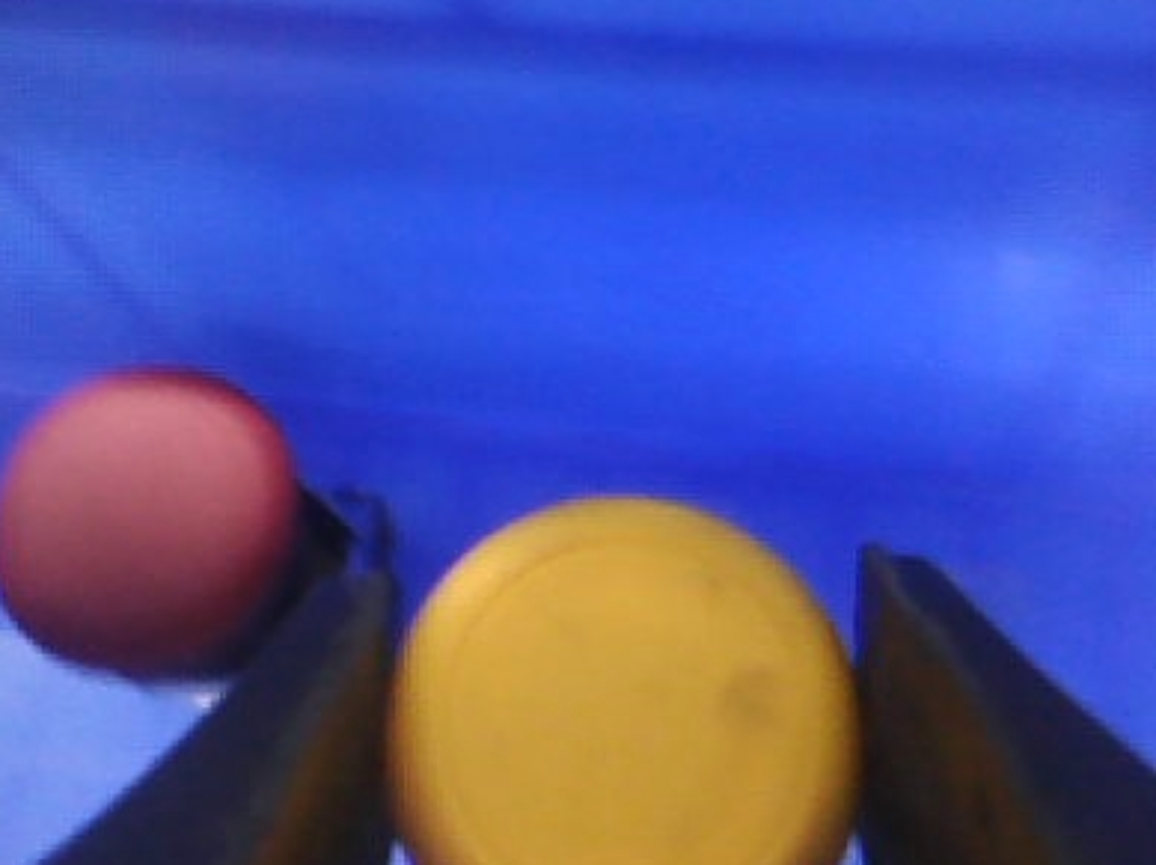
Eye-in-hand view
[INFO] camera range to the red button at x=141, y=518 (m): 0.179
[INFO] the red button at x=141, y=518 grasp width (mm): 38
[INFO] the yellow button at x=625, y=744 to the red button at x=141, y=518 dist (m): 0.092
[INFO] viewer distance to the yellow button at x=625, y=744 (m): 0.108
